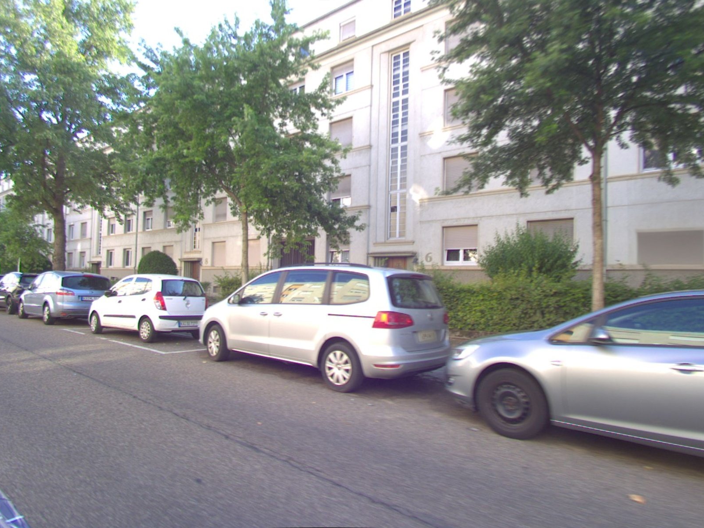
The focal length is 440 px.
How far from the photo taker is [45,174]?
928 inches

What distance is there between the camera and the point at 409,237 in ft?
68.0

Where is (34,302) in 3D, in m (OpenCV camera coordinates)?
(-9.88, 1.16, 13.17)

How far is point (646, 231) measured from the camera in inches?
599

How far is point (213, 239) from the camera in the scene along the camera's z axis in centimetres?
3014

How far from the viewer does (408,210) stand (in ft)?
78.0

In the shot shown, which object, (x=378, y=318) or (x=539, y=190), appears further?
(x=539, y=190)

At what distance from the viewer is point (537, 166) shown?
31.4ft

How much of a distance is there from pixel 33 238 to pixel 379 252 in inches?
1078

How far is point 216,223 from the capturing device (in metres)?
30.4

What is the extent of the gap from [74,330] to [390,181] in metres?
15.1

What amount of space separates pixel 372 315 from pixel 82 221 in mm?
48938

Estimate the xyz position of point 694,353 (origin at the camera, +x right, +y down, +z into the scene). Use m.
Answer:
(2.58, 0.66, 3.47)

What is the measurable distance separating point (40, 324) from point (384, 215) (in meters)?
14.8

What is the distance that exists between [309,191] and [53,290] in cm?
815

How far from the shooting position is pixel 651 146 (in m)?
9.35

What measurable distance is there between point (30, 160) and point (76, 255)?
25.8 meters

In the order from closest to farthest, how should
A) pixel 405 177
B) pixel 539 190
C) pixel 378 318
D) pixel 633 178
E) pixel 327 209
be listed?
pixel 378 318
pixel 327 209
pixel 633 178
pixel 539 190
pixel 405 177

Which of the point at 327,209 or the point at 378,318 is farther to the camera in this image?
the point at 327,209

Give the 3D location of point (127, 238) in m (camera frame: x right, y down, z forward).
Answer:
(-20.11, -2.21, 38.28)

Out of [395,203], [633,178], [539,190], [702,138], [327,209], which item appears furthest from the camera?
[395,203]

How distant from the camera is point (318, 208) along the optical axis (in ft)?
52.7

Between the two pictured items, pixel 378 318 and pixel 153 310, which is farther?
pixel 153 310
